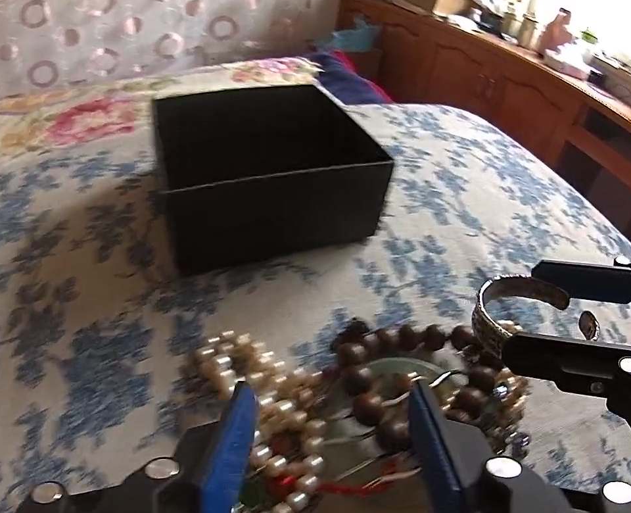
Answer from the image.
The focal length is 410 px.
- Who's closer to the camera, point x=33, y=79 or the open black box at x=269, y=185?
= open black box at x=269, y=185
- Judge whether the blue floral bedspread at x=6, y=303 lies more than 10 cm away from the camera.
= Yes.
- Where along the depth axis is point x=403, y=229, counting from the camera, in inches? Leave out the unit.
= 10.6
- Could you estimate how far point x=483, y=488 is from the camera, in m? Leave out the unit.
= 0.061
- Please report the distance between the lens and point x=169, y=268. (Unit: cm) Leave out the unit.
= 22.1
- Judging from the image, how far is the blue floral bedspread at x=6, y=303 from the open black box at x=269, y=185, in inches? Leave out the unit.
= 6.7
